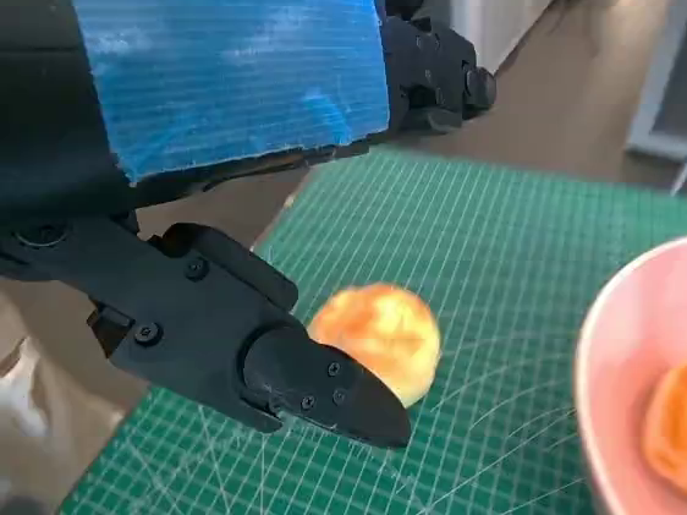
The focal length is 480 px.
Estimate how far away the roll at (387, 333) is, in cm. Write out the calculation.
True span ≈ 7.4 cm
Endpoints: (334, 293), (435, 369)
Apparent span = √((435 − 334)² + (369 − 293)²) = 126 px
Depth = focal length × true span ÷ apparent span = 480 × 7.4 ÷ 126 = 28.2 cm
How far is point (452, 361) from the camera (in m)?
0.296
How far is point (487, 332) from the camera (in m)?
0.309
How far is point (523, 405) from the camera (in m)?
0.272
